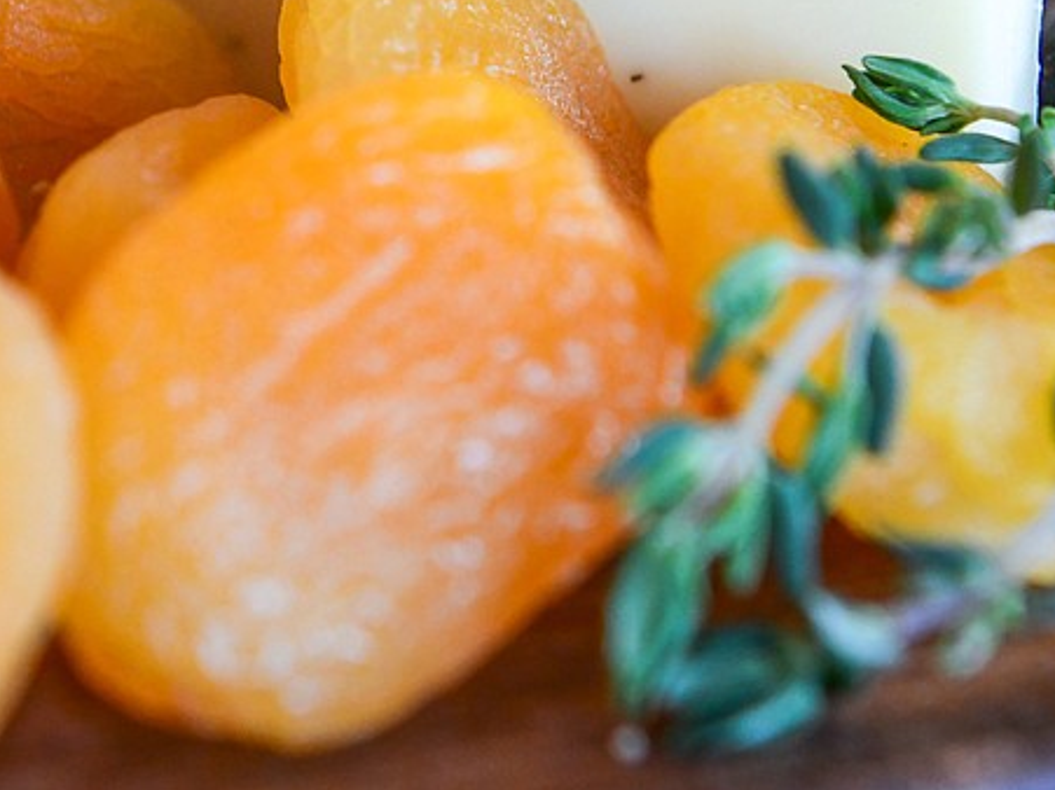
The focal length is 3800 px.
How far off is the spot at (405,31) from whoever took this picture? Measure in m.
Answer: 0.232 m from the camera.
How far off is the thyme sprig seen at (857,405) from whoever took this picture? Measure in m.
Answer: 0.198 m from the camera.
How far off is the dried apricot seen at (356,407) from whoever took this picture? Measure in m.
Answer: 0.200 m from the camera.
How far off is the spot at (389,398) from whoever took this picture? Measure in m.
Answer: 0.200 m from the camera.
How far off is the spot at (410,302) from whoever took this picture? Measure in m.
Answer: 0.202 m from the camera.
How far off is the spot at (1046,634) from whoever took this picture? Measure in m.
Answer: 0.209 m from the camera.
